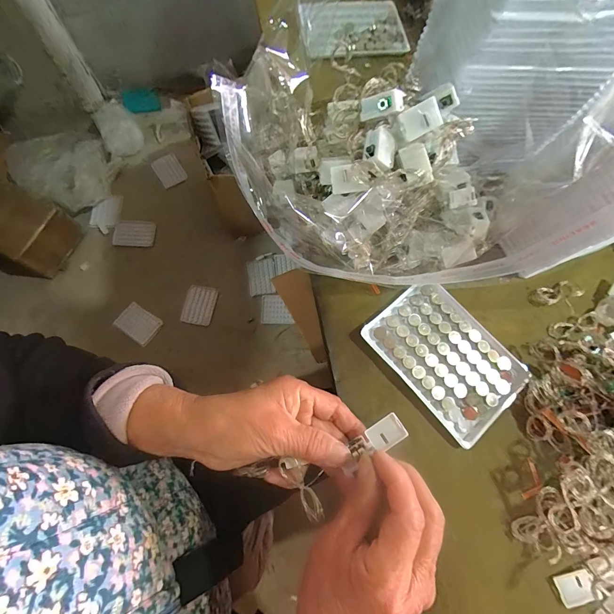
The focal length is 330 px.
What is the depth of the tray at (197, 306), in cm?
107.6
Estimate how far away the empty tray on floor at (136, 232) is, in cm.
116.9
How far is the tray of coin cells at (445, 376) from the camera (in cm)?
29.2
